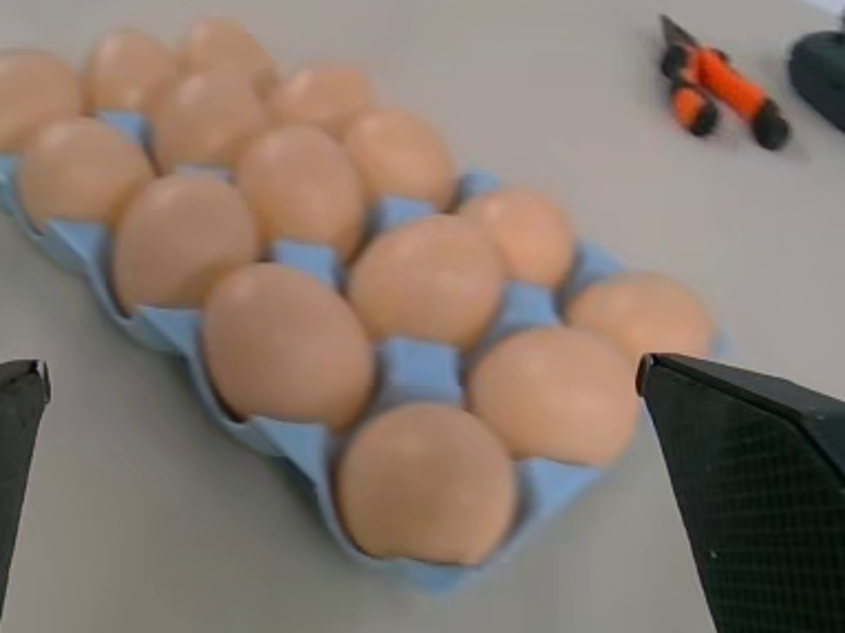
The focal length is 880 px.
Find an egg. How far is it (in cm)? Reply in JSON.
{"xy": [429, 486], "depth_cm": 20.2}
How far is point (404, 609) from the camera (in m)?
0.22
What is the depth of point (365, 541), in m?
0.21
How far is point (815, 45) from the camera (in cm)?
51.9
